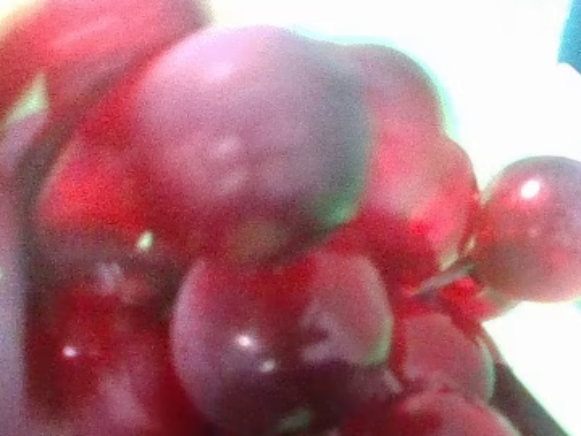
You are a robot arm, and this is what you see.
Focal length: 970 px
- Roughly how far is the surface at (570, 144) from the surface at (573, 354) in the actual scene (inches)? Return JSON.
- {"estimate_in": 3.2}
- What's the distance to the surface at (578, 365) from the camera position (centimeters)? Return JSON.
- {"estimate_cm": 33.4}
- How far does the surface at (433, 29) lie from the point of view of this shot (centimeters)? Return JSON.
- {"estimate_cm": 43.7}
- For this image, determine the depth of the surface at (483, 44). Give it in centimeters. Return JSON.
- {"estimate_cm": 42.9}
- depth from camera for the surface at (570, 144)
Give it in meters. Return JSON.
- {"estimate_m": 0.294}
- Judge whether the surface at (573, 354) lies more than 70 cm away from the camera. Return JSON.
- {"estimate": false}
